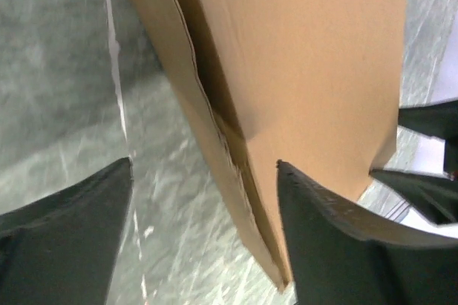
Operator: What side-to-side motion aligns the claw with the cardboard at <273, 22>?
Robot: 3.2 centimetres to the right
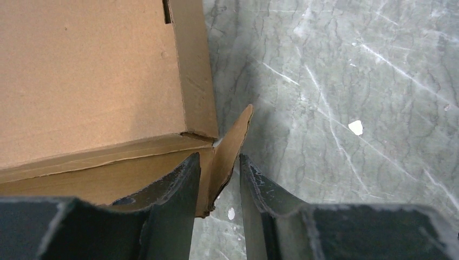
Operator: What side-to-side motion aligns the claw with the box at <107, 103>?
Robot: 6.2 centimetres to the left
